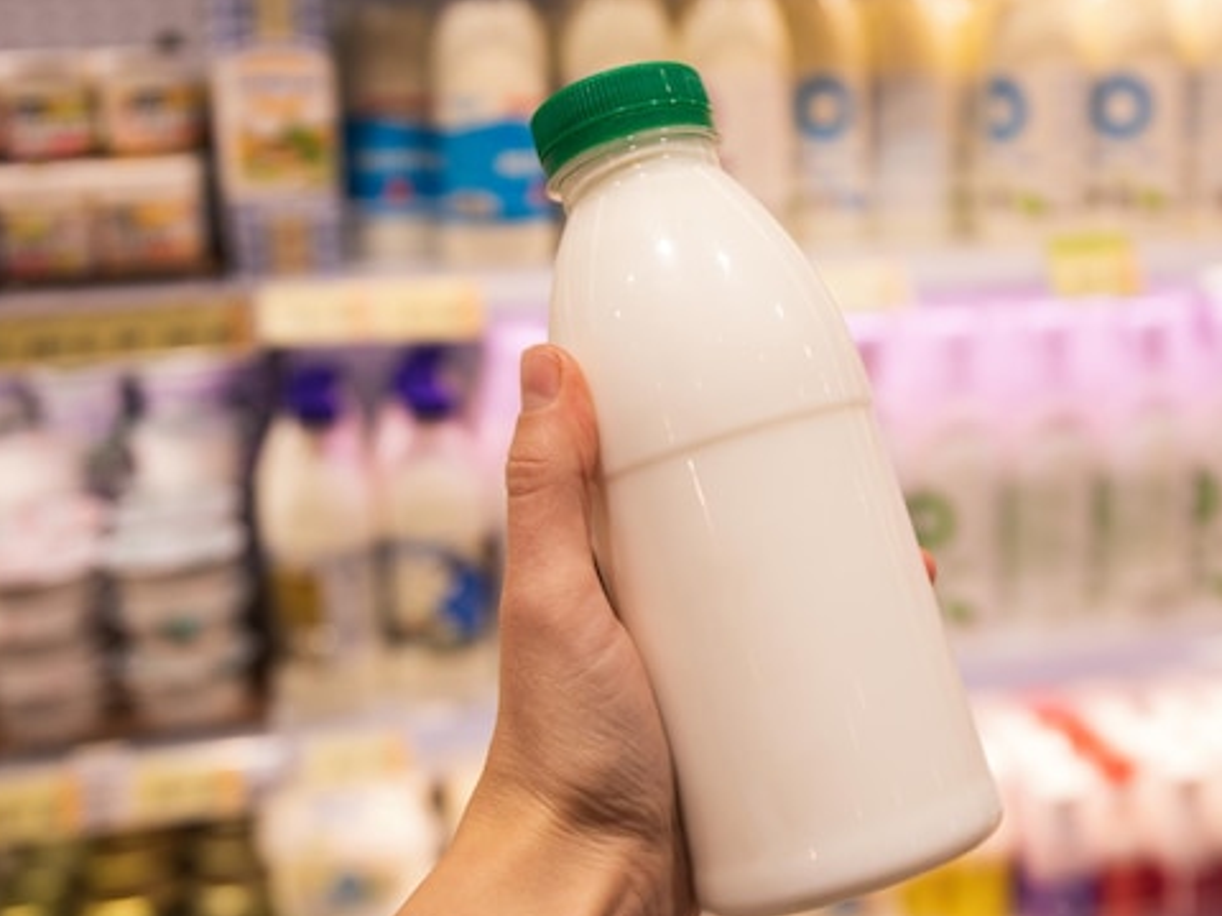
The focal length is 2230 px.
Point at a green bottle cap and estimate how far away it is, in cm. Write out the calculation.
Position in the image: (618, 108)
Edges: (534, 133), (702, 82)
Size in pixels = √((702 − 534)² + (133 − 82)²) = 176 px
True size ≈ 4.0 cm
Depth = focal length × true size / size in pixels = 2230 × 4.0 / 176 = 50.7 cm
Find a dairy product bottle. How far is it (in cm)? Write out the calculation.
Position in the image: (748, 516)
Edges: (611, 72), (863, 884)
Size in pixels = √((863 − 611)² + (884 − 72)²) = 850 px
True size ≈ 18.7 cm
Depth = focal length × true size / size in pixels = 2230 × 18.7 / 850 = 49.1 cm
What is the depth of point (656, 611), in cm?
49.6
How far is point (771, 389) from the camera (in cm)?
49.1
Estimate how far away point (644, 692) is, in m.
0.508
